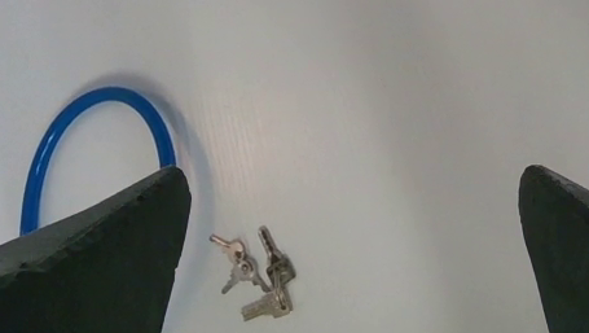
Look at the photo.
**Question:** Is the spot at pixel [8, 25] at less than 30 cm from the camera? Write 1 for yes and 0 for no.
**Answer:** 0

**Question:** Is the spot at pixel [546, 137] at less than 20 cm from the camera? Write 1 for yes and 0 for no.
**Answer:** 0

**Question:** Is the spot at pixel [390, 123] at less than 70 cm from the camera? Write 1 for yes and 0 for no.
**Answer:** 1

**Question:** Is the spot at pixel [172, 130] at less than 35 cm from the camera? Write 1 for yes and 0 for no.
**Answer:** 0

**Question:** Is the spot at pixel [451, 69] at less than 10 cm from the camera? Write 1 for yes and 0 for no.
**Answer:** 0

